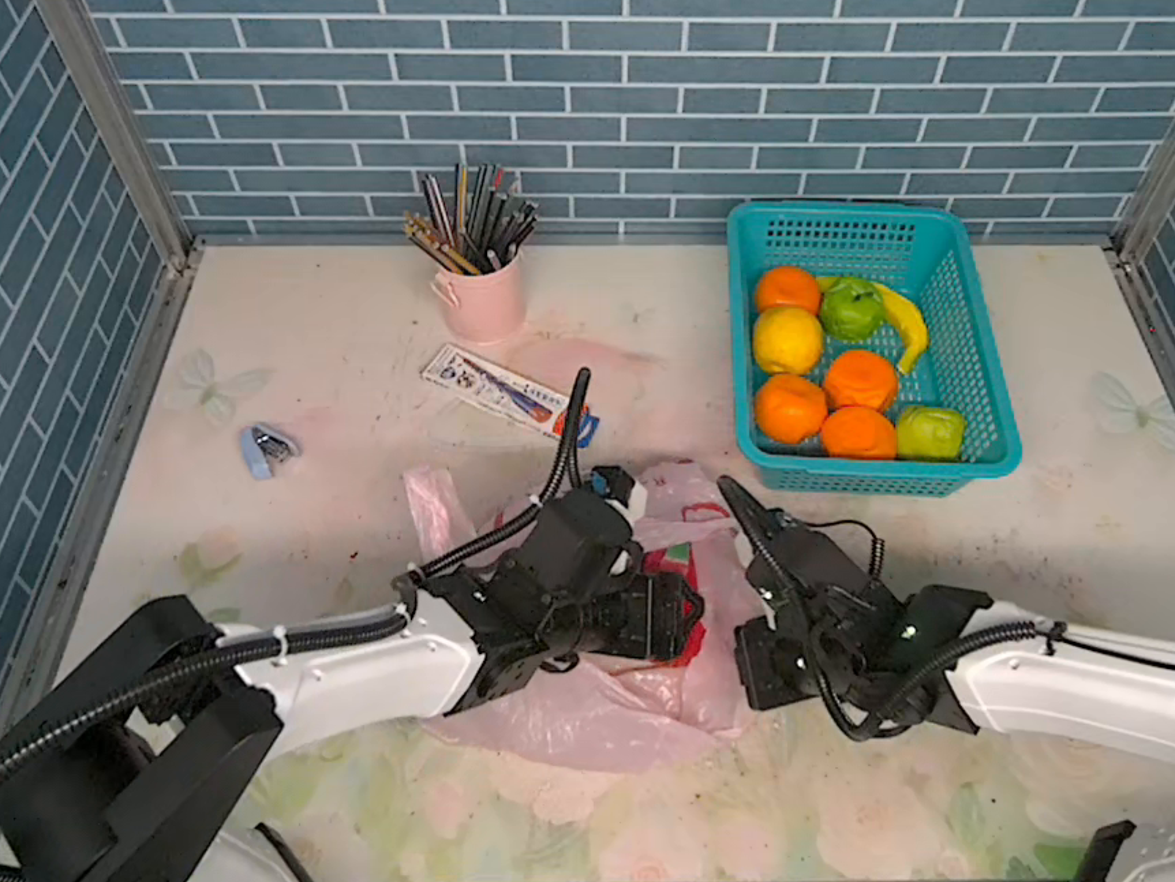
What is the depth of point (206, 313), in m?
1.167
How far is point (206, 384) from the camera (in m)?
1.098
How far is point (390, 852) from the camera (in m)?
0.802
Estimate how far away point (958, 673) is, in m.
0.594
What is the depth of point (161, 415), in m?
1.080
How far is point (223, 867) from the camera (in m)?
0.543
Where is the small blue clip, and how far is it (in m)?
(262, 445), 1.025 m
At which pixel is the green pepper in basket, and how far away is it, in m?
(853, 305), 1.097 m
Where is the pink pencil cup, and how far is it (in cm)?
(481, 309), 108.1 cm
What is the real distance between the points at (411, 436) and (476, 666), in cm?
48.1
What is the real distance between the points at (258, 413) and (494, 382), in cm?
25.5
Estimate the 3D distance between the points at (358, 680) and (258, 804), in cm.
38.9
